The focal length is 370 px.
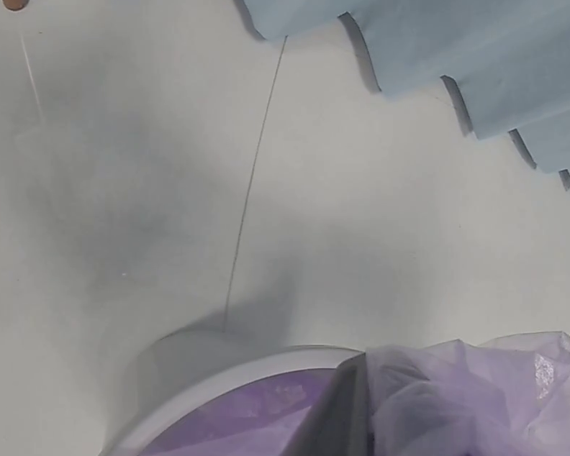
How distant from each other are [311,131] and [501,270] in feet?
1.376

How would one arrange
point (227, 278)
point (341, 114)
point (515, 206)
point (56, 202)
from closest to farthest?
point (56, 202) < point (227, 278) < point (341, 114) < point (515, 206)

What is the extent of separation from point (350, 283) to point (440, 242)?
172 millimetres

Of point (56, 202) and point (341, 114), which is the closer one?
point (56, 202)

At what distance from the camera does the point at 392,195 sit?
1.644 ft

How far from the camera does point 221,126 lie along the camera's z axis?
415mm

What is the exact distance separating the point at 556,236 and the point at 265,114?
0.675 meters

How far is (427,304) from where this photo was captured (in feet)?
1.667

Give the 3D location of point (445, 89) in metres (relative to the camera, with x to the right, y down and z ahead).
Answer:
(0.271, -0.236, 0.570)

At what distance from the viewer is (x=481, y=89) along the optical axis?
50.4cm

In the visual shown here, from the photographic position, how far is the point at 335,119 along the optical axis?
0.476 m

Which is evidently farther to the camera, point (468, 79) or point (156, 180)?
point (468, 79)

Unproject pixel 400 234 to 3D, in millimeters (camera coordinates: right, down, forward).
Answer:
(158, 12, 502)

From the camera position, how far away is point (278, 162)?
438 mm

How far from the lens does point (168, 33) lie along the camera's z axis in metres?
0.395

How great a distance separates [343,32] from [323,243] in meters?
0.309

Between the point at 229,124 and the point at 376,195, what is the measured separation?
0.213 meters

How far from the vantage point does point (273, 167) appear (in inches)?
17.19

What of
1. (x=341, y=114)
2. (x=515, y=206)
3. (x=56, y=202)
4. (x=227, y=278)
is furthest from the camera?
(x=515, y=206)

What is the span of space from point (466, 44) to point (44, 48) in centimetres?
45.4

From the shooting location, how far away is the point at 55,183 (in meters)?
0.345

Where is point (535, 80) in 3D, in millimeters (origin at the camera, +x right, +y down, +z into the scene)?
(351, -204, 423)

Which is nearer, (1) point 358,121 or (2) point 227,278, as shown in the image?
(2) point 227,278
